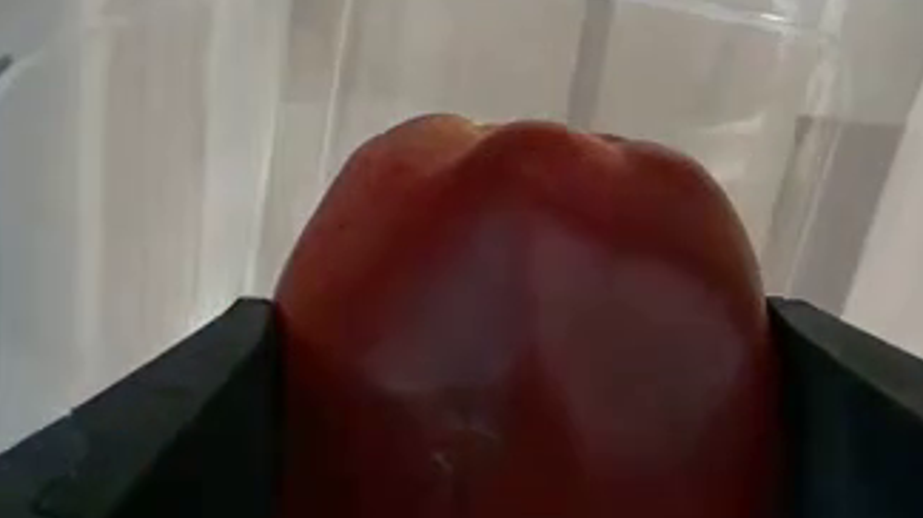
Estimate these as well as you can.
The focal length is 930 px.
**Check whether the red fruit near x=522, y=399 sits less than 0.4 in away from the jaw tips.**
No

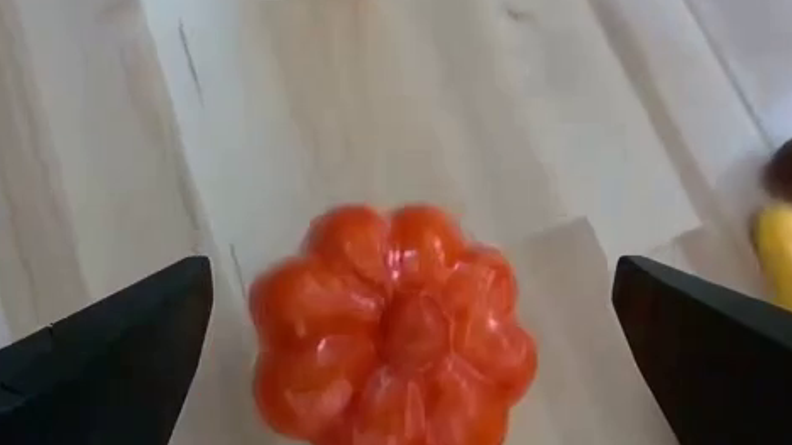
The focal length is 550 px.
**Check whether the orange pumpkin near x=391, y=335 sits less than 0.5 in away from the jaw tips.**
No

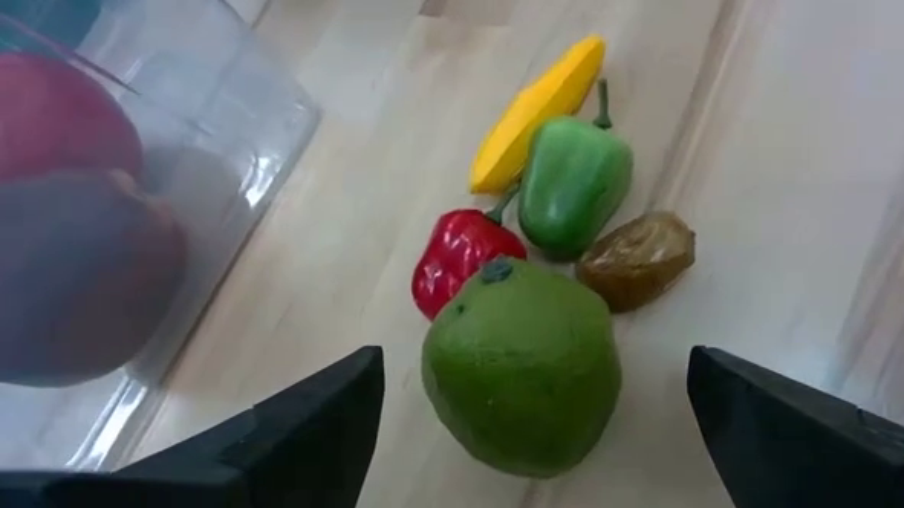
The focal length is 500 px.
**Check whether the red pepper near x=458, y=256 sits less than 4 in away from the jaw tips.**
Yes

